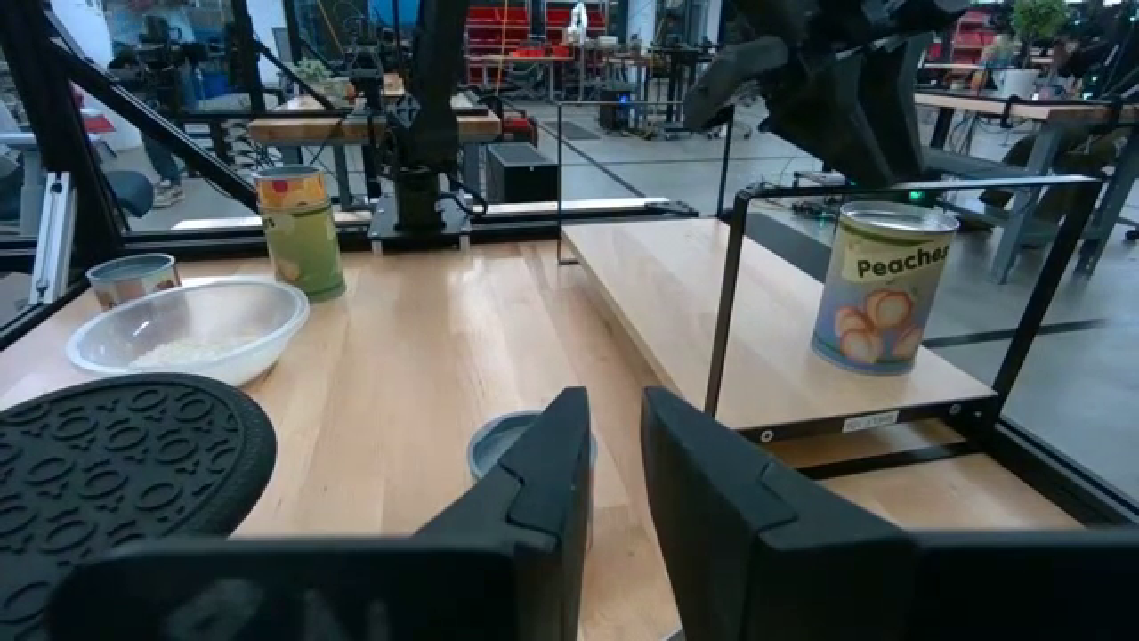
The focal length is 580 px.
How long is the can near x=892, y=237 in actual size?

0.105 m.

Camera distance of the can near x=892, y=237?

0.335 m.

